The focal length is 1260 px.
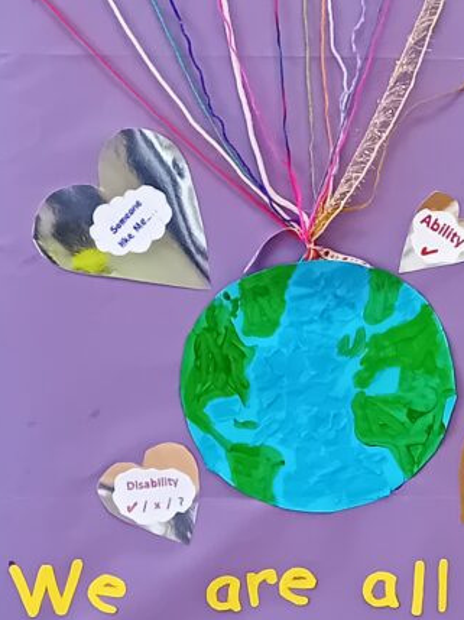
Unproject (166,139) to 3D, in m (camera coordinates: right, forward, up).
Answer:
(-0.06, 1.13, 0.15)

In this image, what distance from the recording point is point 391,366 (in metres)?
1.17

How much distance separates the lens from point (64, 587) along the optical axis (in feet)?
3.98

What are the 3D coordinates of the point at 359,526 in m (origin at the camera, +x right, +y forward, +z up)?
(0.12, 1.20, -0.20)

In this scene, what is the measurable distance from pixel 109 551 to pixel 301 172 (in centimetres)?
40

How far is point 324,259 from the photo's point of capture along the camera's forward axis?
3.76 ft

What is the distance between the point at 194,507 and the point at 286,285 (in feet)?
0.75

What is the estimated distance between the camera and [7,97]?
3.71 ft

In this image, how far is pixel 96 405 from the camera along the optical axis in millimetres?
1184

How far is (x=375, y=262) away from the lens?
3.79 ft

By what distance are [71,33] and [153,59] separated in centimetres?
8

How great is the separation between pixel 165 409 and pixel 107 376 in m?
0.06

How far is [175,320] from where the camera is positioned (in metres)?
1.17

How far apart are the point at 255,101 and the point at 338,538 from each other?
417 mm

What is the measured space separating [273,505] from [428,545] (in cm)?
15

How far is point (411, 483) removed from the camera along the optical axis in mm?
1189

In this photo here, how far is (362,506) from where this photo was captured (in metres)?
1.19

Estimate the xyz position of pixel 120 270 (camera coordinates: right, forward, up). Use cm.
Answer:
(-10, 116, 4)
